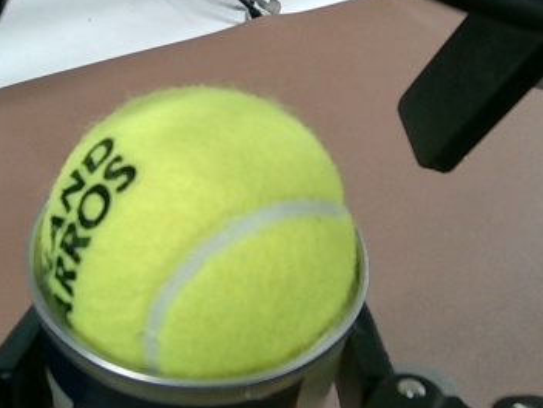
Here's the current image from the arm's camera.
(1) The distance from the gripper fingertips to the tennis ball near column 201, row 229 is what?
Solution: about 8 cm
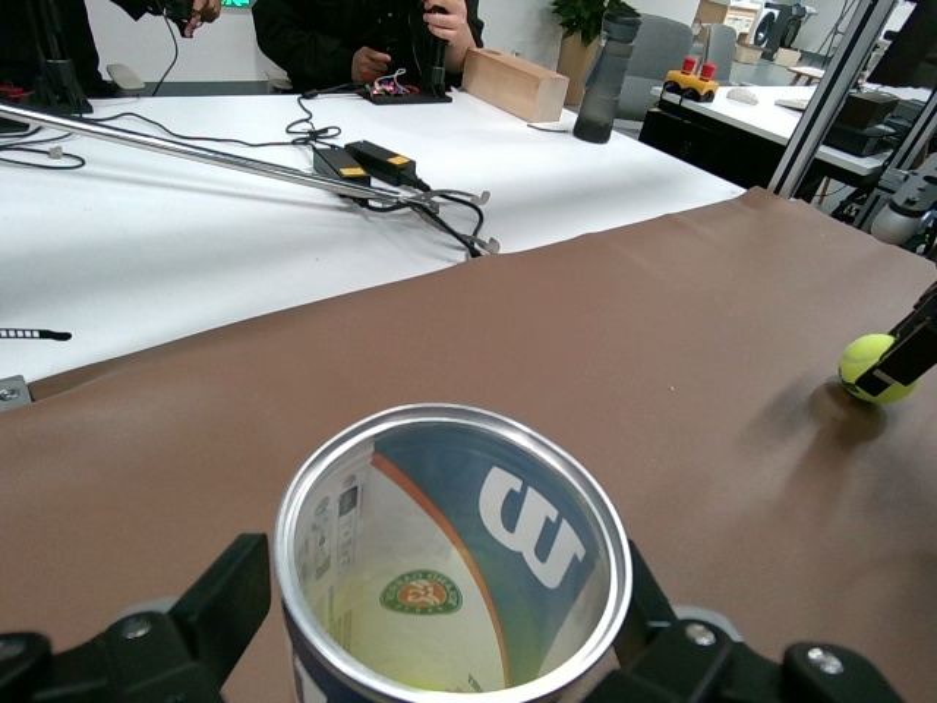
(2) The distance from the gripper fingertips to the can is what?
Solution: about 1 cm
